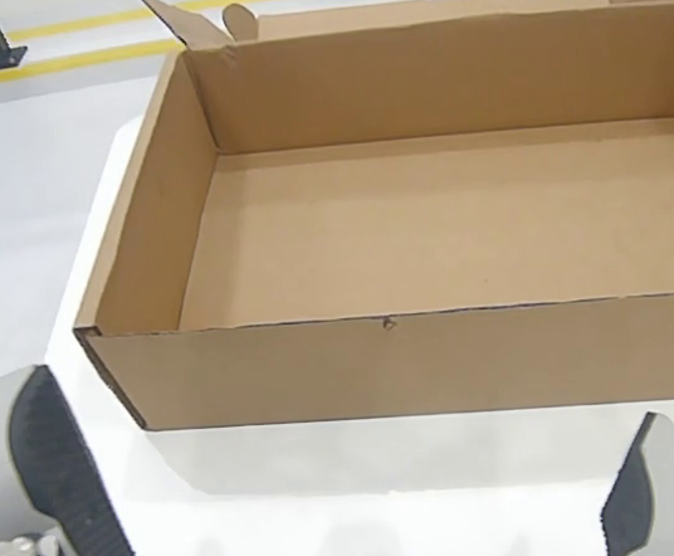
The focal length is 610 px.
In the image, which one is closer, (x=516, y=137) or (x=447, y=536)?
(x=447, y=536)

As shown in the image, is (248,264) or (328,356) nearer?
(328,356)

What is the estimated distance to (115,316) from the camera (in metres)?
0.225

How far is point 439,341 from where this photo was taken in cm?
21.5

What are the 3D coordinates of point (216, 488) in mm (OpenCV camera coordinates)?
(-48, 84, 233)

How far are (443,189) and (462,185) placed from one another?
0.037 ft

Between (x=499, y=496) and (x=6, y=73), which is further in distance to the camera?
(x=6, y=73)

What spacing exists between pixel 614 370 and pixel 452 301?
8.3 centimetres

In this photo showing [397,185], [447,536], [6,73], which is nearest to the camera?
[447,536]

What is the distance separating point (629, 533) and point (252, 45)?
326 mm

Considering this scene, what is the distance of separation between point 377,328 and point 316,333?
0.021 meters

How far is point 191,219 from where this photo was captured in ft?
1.084

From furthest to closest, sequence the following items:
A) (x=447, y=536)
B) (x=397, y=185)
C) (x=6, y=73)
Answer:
1. (x=6, y=73)
2. (x=397, y=185)
3. (x=447, y=536)

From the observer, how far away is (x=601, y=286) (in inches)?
11.51

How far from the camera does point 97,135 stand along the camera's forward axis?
5.261 feet

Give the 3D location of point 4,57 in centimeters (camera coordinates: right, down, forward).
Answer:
(-99.5, -66.0, 186.4)

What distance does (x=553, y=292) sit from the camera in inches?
11.46

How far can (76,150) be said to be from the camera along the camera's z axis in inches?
61.25

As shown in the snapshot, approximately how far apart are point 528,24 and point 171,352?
0.274 metres

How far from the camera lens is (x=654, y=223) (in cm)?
32.2

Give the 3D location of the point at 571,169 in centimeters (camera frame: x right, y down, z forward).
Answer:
(13.2, -6.0, 36.0)

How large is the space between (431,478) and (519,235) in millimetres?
146

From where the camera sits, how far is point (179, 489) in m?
0.233
